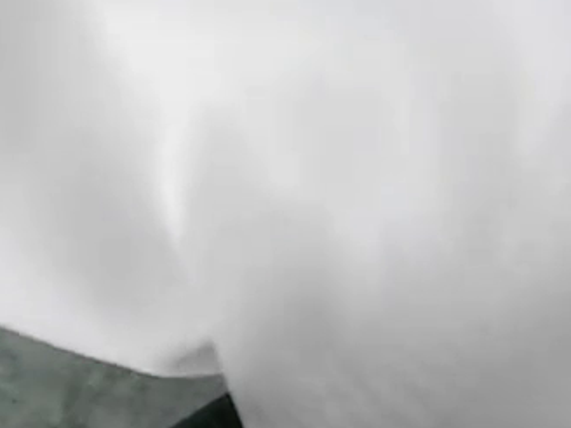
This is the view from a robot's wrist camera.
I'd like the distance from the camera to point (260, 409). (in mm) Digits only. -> 116
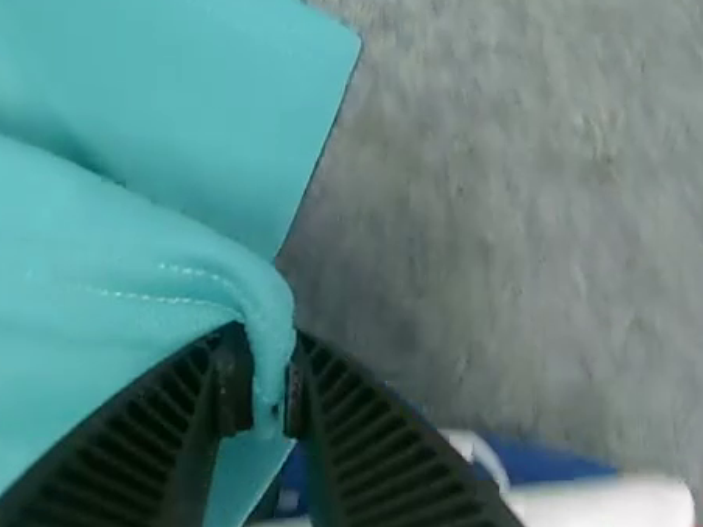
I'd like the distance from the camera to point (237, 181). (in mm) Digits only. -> 206
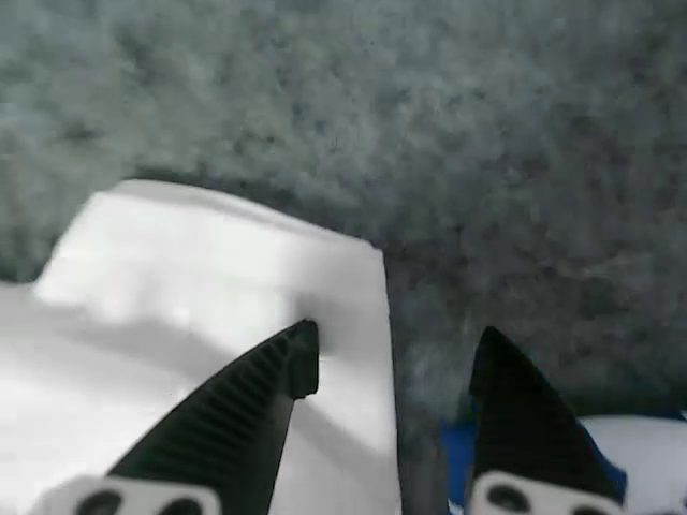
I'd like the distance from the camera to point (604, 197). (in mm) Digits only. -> 120
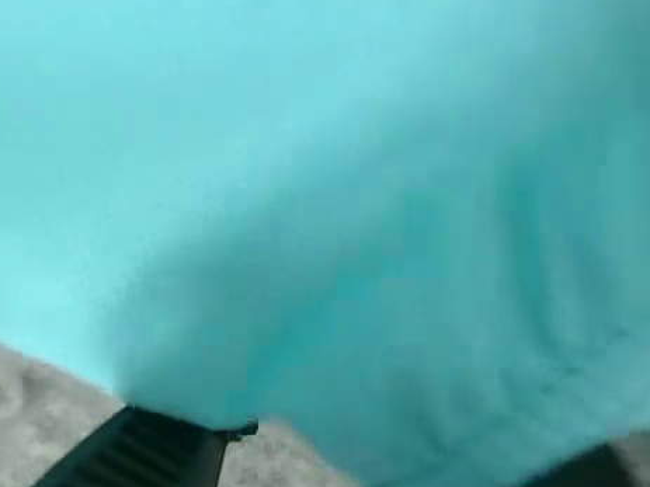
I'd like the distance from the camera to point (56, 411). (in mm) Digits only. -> 127
